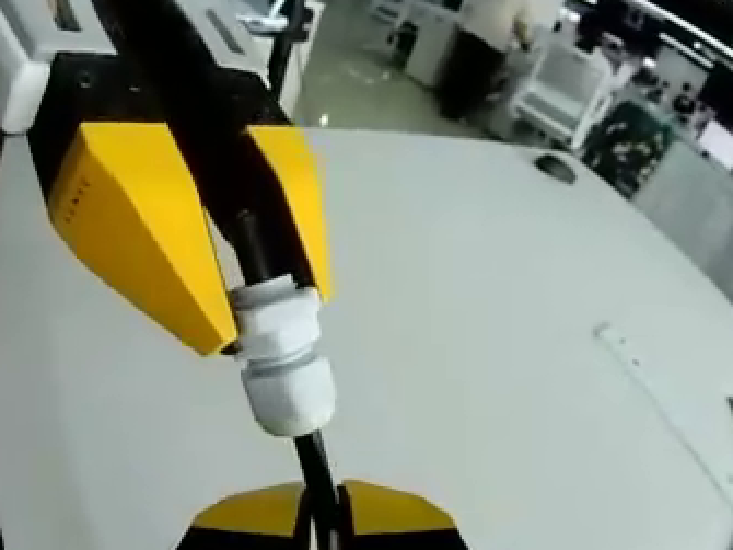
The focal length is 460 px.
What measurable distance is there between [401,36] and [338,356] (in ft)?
14.418

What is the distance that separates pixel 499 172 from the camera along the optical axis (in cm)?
77.7

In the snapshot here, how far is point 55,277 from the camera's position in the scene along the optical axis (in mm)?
294

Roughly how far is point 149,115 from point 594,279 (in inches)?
25.02

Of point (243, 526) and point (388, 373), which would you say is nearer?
point (243, 526)

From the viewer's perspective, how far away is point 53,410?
0.730ft

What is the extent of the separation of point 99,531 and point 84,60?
0.226 metres

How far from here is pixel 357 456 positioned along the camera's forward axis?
0.283 m

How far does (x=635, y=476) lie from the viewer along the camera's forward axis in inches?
13.51

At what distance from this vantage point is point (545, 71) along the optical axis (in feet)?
8.055

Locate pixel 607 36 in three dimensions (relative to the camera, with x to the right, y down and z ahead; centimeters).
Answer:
(186.2, -173.5, 280.0)

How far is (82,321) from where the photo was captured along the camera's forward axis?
27.8 cm

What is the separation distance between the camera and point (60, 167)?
0.072m

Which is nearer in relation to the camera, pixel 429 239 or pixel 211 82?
pixel 211 82

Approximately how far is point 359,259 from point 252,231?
1.123 ft

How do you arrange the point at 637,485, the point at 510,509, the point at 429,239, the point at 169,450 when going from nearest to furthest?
1. the point at 169,450
2. the point at 510,509
3. the point at 637,485
4. the point at 429,239

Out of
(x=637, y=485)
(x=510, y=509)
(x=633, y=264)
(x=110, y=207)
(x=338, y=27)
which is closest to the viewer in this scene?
(x=110, y=207)

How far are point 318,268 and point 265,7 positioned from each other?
1.696 feet

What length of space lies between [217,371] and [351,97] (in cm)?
305.8

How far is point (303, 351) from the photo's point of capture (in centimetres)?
9.1

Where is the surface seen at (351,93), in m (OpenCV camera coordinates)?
(-0.087, -1.288, 3.118)

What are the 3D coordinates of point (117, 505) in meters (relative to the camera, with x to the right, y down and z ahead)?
(-0.129, 0.126, 0.200)

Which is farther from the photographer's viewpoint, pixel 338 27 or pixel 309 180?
pixel 338 27
